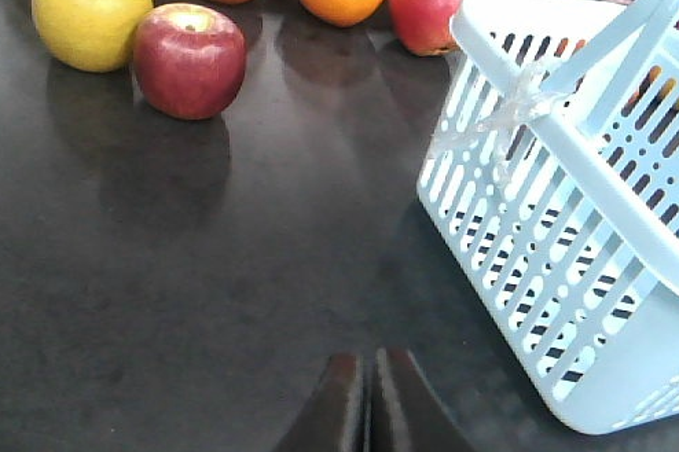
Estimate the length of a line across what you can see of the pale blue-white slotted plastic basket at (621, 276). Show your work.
Physical size ≈ 23.1 cm
Edges: (621, 6), (621, 429)
Size in pixels = 429 − 6 = 423 px
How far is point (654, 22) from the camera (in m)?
0.303
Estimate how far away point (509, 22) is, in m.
0.458
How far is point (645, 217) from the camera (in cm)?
30.3
